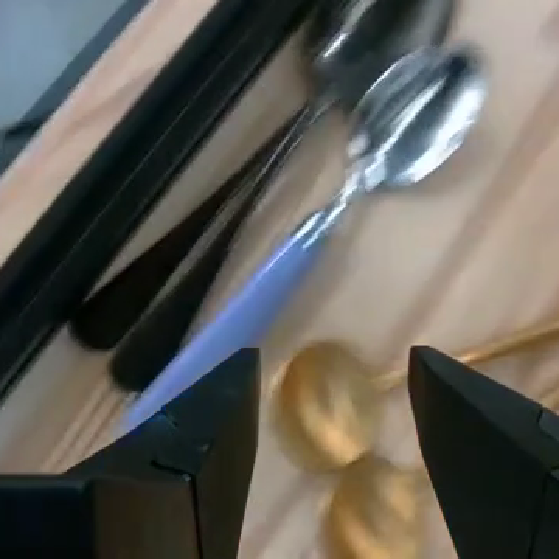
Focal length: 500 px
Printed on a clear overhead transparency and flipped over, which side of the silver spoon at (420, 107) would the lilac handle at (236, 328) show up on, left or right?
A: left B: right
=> B: right
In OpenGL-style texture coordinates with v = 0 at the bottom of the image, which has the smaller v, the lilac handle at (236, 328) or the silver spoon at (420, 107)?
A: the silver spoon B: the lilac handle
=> B: the lilac handle
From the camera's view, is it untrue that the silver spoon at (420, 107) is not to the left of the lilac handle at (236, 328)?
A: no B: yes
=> A: no
